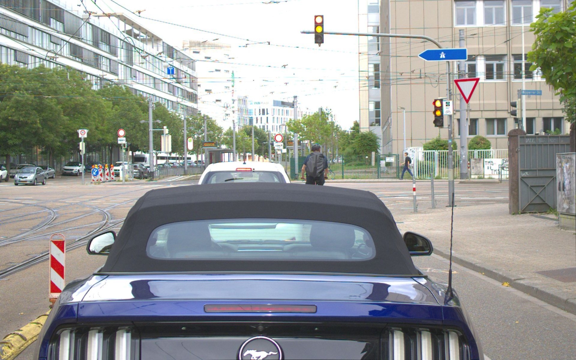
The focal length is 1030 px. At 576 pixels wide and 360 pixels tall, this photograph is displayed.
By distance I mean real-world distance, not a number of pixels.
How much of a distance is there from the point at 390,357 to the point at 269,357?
45 centimetres

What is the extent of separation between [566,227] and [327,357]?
16.8m

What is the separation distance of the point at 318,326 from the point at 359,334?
0.17 m

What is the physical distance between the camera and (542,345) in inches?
343

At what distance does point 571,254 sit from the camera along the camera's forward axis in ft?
49.0

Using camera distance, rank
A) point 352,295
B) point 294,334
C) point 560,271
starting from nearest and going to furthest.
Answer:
point 294,334, point 352,295, point 560,271

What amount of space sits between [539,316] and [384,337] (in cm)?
711

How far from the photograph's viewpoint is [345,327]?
358cm

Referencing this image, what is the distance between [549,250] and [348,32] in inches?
590

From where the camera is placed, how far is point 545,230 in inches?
753

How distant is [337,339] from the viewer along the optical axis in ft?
11.9

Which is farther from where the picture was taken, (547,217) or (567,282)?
(547,217)

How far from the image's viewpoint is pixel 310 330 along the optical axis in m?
3.61

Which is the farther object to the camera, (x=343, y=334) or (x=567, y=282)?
(x=567, y=282)

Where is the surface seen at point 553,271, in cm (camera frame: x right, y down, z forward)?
(347, 122, 1335)

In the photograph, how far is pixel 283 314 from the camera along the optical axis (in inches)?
148

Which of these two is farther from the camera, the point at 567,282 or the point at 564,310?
the point at 567,282

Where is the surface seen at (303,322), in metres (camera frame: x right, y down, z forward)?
(0.06, 0.50, 3.57)

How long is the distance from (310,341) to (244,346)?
0.25m

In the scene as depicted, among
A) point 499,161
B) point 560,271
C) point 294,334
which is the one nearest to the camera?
point 294,334

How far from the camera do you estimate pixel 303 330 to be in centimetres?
354

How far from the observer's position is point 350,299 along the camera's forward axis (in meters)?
4.02

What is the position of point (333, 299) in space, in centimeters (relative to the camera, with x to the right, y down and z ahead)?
(18, 47, 400)
